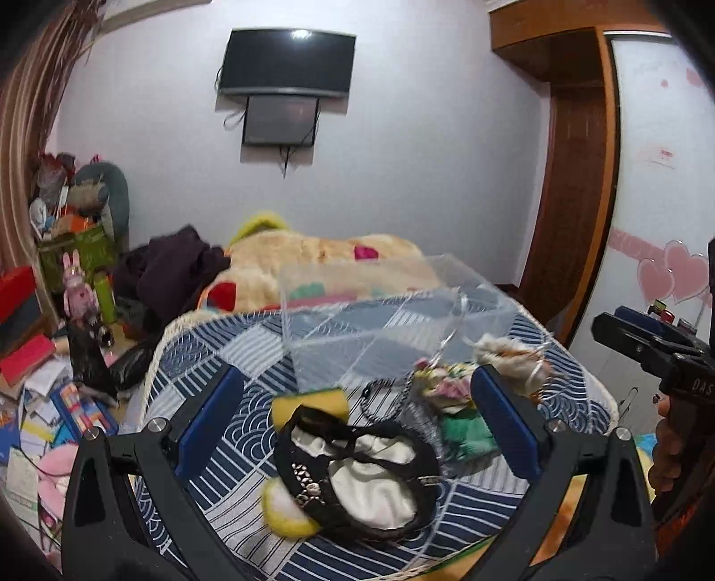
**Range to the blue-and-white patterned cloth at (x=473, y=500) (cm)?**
15.3 centimeters

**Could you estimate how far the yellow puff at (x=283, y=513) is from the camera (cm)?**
12.7 centimeters

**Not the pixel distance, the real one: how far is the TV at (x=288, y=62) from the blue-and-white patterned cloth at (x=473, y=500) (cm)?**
174.0 centimeters

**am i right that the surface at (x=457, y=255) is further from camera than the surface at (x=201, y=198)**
Yes

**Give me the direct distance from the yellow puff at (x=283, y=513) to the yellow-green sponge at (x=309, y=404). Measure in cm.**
9.3 centimeters

